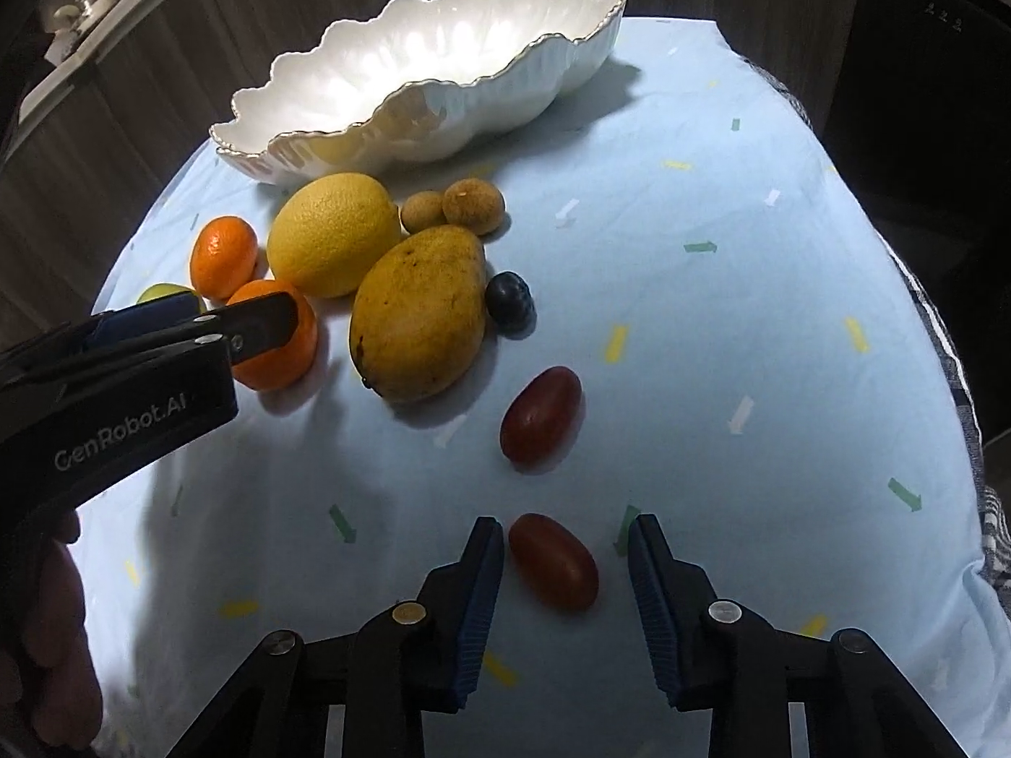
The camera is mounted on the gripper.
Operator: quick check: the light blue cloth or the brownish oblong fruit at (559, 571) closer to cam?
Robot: That would be the brownish oblong fruit.
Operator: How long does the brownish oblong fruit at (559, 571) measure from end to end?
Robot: About 3.1 cm.
